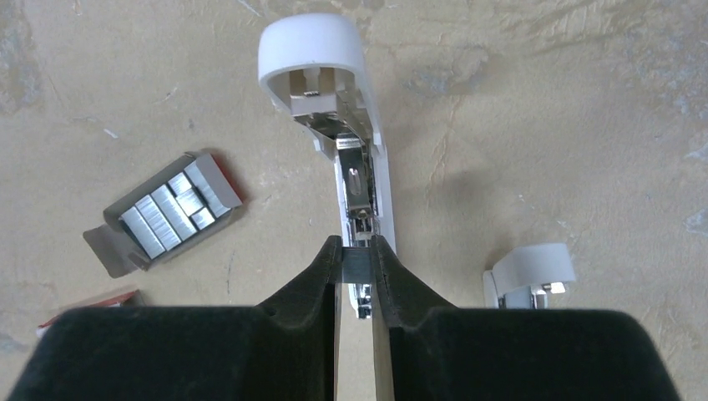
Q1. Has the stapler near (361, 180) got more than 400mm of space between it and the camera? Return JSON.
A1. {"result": false}

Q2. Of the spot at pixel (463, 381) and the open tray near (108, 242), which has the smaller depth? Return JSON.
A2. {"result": "spot at pixel (463, 381)"}

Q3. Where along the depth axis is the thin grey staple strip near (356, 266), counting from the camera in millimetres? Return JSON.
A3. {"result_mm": 143}

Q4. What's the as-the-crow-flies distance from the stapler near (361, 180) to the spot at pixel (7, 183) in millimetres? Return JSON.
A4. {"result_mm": 238}

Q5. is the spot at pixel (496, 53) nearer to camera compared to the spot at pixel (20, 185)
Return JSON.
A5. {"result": true}

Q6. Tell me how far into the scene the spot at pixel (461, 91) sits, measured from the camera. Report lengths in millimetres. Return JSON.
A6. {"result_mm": 195}

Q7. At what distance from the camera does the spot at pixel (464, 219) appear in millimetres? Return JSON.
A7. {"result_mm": 207}

